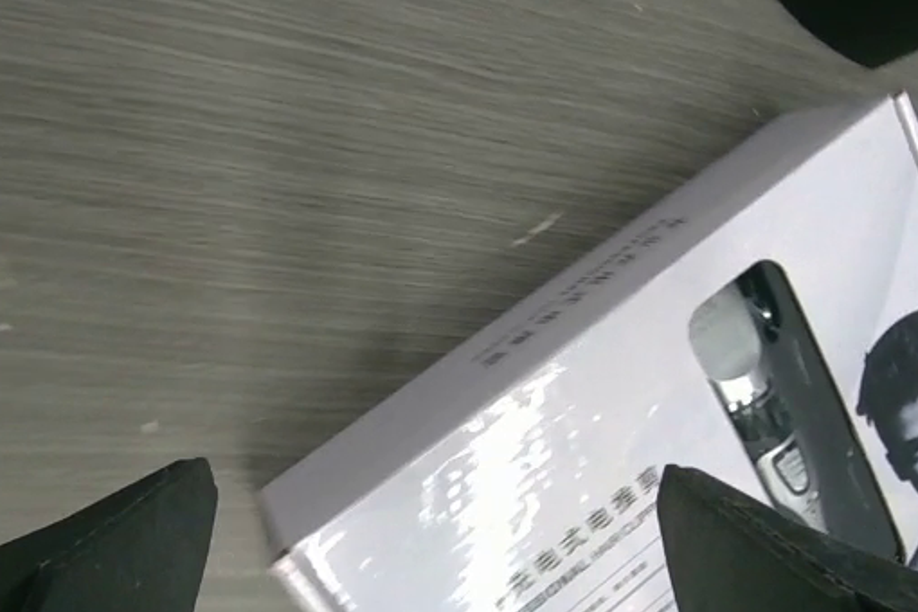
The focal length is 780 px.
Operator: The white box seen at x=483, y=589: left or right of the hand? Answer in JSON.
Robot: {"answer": "right"}
